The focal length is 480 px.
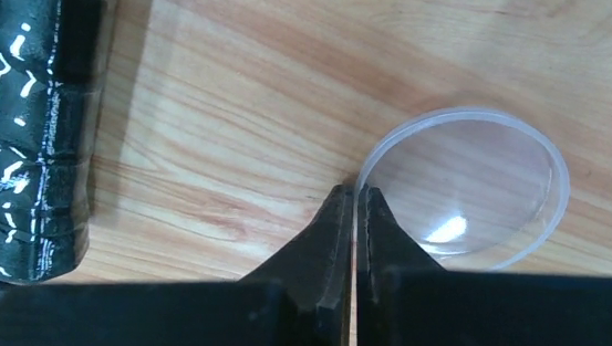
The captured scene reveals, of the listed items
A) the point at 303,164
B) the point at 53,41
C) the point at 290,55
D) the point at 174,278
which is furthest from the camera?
the point at 174,278

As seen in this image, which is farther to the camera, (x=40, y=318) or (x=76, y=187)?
(x=76, y=187)

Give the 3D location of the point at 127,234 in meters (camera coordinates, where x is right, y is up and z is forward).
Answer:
(-0.059, -0.020, 0.167)

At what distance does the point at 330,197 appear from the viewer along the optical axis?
133 millimetres

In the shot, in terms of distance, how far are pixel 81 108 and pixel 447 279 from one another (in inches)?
4.23

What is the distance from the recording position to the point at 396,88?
0.129m

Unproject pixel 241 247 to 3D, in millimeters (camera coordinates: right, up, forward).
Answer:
(-21, -25, 168)

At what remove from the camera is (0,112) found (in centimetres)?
11.3

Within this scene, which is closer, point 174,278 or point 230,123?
point 230,123

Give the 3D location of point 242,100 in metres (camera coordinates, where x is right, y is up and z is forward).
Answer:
(-0.017, 0.020, 0.134)

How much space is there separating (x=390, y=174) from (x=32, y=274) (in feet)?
0.347

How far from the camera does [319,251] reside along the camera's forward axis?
9.3cm

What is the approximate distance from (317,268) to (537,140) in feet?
0.293

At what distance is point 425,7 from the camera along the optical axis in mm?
115

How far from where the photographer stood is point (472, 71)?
12.5 cm

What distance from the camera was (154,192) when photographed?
156 mm

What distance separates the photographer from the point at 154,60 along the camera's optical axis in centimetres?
12.9

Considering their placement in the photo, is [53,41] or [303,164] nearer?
[53,41]

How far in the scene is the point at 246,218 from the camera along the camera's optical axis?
0.160m

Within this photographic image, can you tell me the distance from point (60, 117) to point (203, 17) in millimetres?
41

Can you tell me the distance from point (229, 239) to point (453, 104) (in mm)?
87

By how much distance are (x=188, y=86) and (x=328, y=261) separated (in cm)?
7.0

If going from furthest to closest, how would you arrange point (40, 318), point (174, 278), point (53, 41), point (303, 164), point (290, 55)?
1. point (174, 278)
2. point (303, 164)
3. point (290, 55)
4. point (53, 41)
5. point (40, 318)
